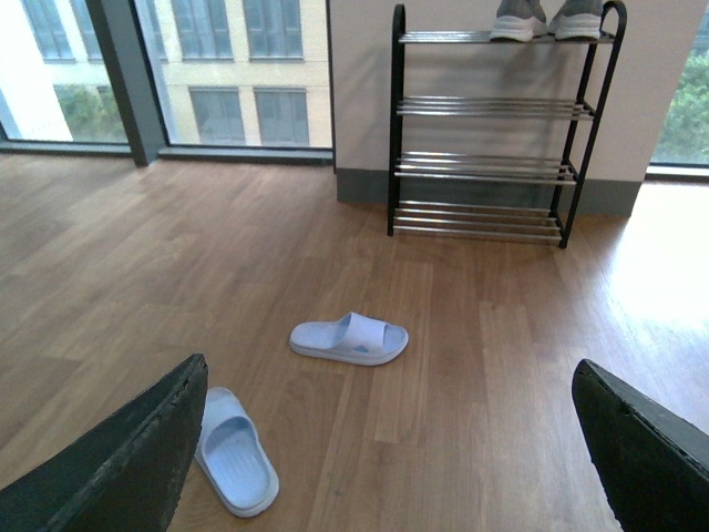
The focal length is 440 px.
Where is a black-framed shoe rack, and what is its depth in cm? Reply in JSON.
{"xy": [503, 222], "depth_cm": 133.3}
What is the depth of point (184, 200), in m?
1.484
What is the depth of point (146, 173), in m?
1.711
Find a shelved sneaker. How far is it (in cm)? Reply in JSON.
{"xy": [521, 21], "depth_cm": 98.2}
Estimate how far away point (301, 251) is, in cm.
118.3
